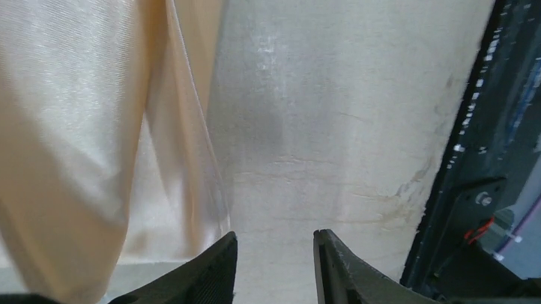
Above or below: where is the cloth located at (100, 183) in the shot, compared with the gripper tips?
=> above
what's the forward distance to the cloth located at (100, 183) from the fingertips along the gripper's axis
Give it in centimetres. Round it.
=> 1 cm
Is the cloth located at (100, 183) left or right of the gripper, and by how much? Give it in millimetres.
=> 77 mm left
